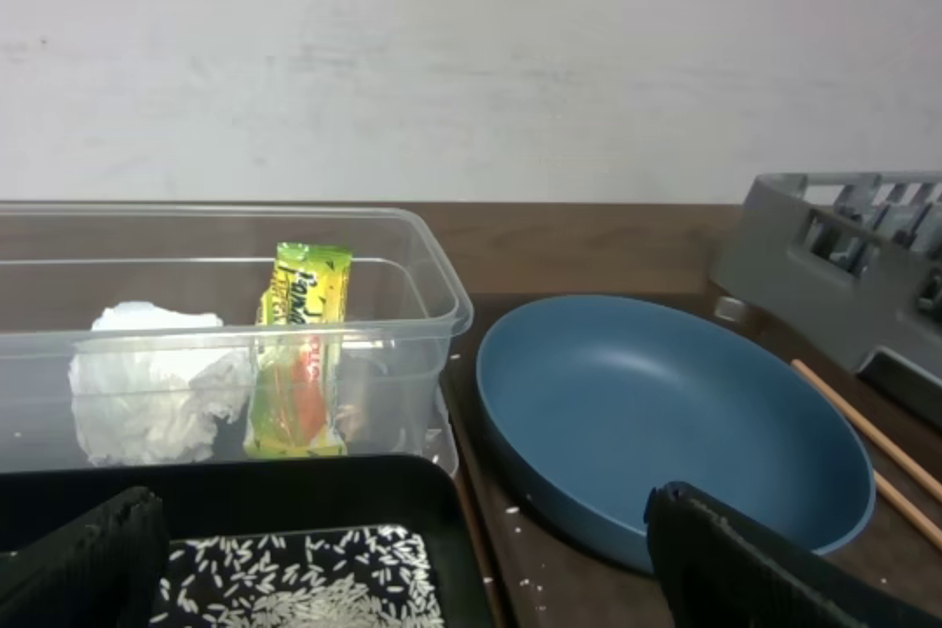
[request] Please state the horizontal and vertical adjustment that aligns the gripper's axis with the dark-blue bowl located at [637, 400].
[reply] 6.0 inches right; 5.4 inches down.
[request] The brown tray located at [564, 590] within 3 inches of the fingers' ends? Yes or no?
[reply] No.
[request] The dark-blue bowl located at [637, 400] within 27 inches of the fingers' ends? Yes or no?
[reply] Yes.
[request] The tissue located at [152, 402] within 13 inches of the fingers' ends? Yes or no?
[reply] Yes.
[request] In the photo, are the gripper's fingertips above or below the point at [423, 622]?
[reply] Above.
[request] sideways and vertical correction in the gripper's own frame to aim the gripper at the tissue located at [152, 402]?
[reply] 4.2 inches left; 2.7 inches down.
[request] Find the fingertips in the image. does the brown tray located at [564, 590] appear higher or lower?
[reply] Lower.
